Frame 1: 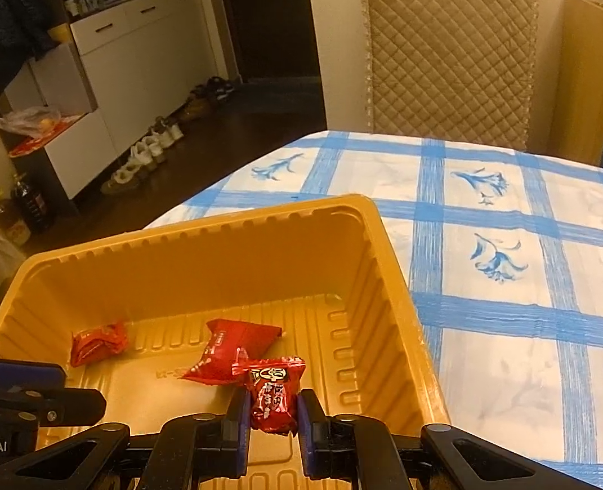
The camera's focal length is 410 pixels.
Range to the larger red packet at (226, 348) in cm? 23.7 centimeters
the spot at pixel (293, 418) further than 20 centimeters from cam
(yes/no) No
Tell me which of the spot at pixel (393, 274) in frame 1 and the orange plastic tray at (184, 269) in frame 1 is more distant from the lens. The orange plastic tray at (184, 269) in frame 1
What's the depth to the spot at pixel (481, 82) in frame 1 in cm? 92.1 centimeters
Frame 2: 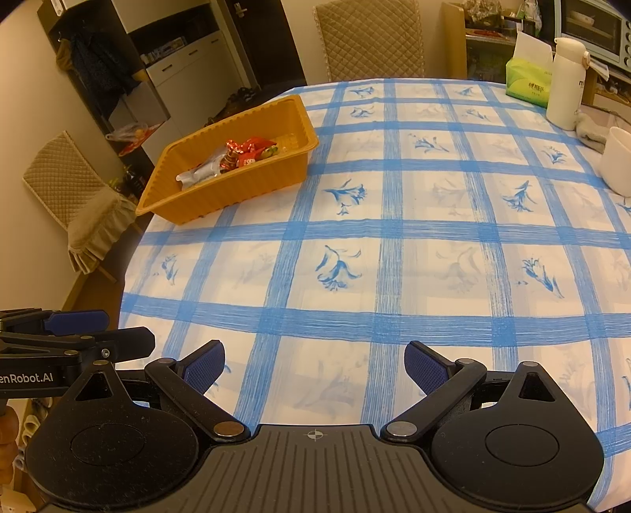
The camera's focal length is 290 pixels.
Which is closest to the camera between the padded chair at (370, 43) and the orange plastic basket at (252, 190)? The orange plastic basket
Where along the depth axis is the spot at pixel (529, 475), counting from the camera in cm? 3.4 centimeters
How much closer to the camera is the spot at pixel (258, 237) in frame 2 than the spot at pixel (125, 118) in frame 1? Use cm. 176.1 centimeters
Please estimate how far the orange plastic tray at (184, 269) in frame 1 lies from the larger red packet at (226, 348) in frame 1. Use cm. 7.9 centimeters
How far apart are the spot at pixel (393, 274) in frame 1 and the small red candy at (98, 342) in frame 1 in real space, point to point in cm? 20.8 centimeters
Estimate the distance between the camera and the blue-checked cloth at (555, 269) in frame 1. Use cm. 29.8 centimeters
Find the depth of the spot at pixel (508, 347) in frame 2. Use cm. 21.2 centimeters
